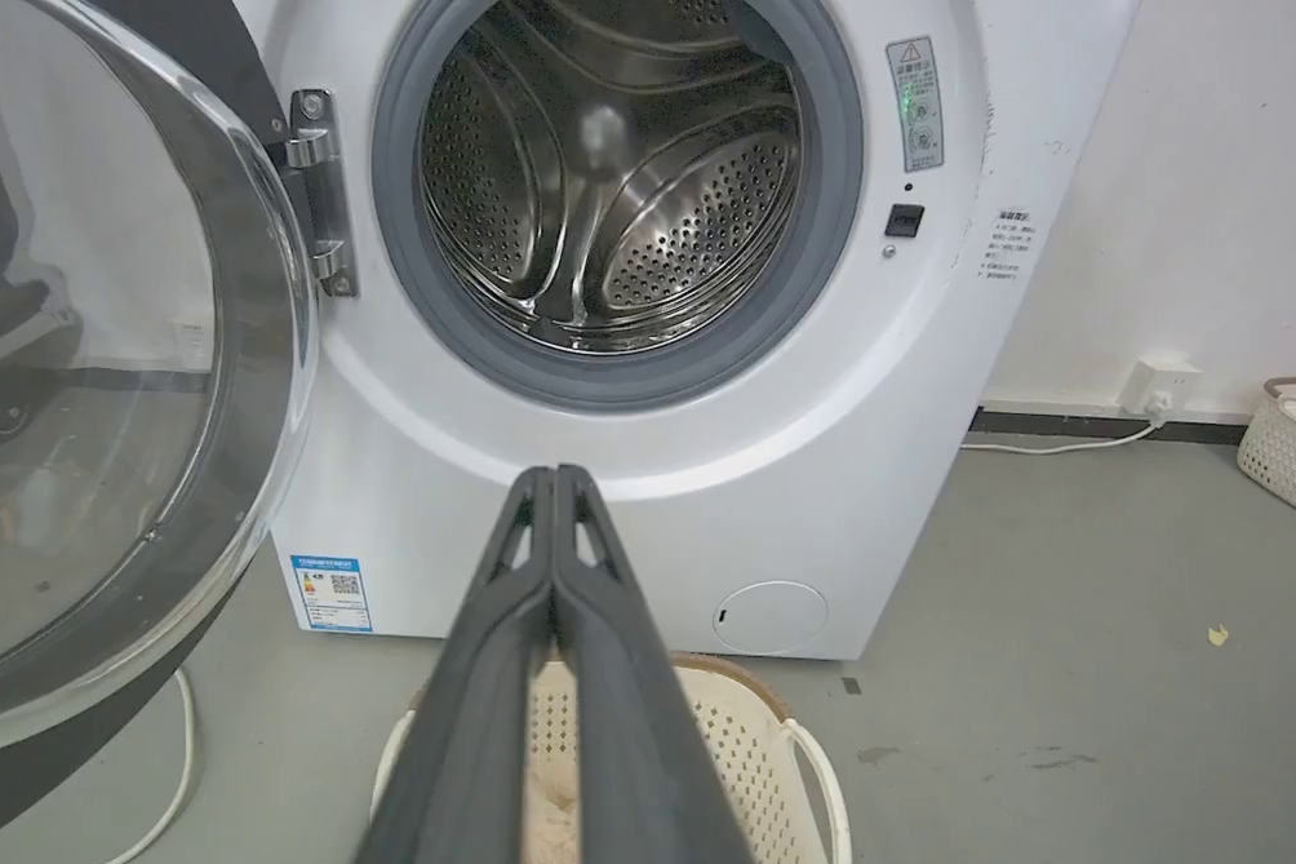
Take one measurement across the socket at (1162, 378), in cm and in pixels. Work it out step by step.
True size ≈ 10.8 cm
Edge pixels: (1146, 415), (1174, 355)
Size in the image = √((1174 - 1146)² + (415 - 355)²) = 66 px
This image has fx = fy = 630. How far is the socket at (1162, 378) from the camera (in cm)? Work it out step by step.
Depth = focal length · true size / size in the image = 630 · 10.8 / 66 = 103.1 cm
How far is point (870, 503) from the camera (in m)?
0.550
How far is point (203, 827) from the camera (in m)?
0.539
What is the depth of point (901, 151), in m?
0.413
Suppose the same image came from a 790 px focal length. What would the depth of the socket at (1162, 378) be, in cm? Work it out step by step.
Depth = focal length · true size / size in the image = 790 · 10.8 / 66 = 129.3 cm
